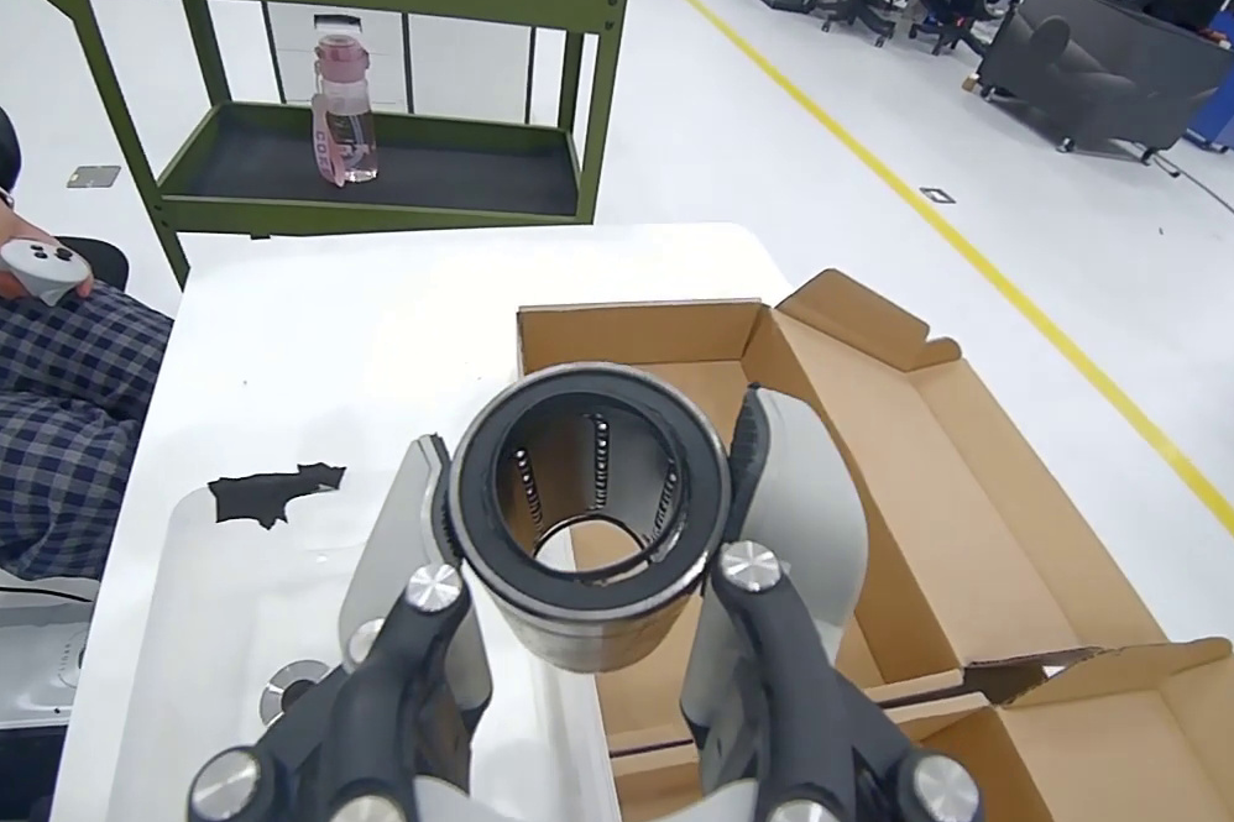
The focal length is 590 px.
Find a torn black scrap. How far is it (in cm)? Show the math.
Location: (256, 499)
Endpoints: (216, 507), (337, 488)
Span in the image = sqrt((337 - 216)^2 + (507 - 488)^2) = 122 px
Physical span ≈ 6.2 cm
Depth = focal length * physical span / span in the image = 590 * 6.2 / 122 = 30.0 cm
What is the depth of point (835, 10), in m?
3.740
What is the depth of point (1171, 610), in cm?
116.0
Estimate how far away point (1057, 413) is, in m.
1.519
